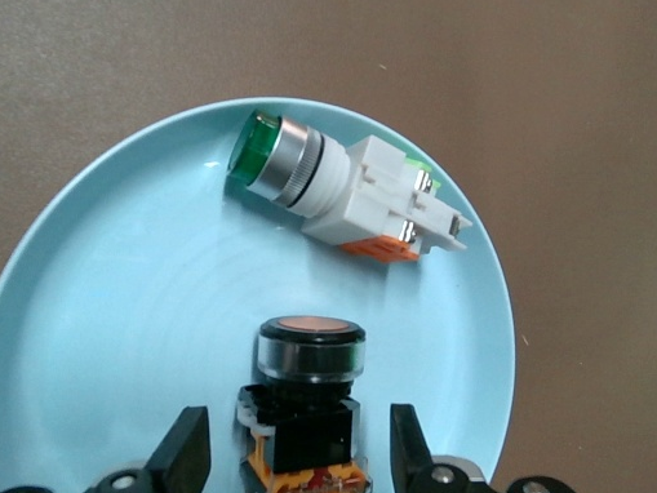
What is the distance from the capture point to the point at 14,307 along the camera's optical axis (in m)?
0.138

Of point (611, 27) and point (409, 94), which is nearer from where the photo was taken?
point (409, 94)

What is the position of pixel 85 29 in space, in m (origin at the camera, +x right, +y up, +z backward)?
(-0.077, 0.069, -0.157)

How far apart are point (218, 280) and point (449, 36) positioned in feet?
0.484

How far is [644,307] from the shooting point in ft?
0.889

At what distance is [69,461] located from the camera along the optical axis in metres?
0.149

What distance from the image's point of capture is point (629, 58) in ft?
0.899

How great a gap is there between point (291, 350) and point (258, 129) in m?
0.068

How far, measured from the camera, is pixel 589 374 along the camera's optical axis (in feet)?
0.819

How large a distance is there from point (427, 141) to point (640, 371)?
0.177 m

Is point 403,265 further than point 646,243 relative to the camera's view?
No

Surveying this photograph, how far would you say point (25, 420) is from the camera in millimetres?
143

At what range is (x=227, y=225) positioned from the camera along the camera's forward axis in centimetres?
17.3

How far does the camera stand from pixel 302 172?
15.6cm

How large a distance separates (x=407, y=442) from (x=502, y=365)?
88 mm

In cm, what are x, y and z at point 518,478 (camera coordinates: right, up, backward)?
(8.6, -10.5, -22.7)
